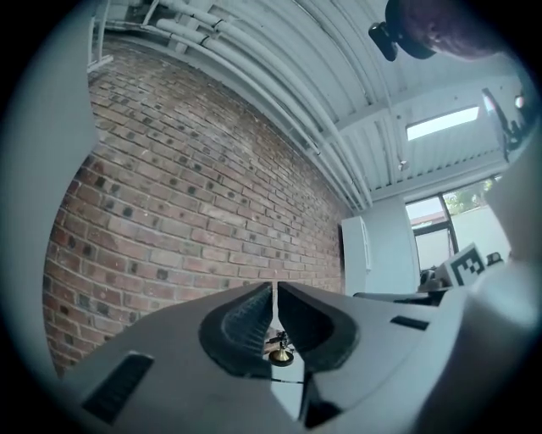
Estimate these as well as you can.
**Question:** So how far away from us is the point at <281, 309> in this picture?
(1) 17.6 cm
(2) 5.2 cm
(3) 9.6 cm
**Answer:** 3

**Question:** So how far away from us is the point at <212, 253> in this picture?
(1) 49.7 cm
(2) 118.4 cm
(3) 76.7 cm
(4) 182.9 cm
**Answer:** 1

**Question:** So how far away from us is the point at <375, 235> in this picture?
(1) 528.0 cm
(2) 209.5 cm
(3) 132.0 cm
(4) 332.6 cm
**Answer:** 2

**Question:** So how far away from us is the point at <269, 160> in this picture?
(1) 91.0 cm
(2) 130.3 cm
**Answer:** 1

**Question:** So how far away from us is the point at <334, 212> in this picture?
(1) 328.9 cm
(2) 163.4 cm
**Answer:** 2

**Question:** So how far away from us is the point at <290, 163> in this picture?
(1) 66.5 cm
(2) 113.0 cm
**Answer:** 2

